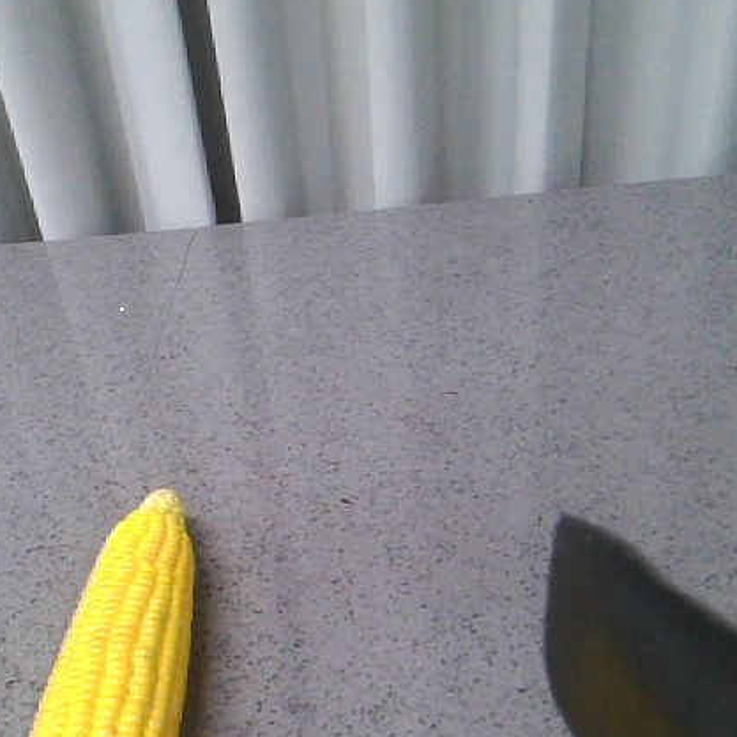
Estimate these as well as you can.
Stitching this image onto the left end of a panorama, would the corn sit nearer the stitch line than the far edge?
No

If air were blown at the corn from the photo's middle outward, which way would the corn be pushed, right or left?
Left

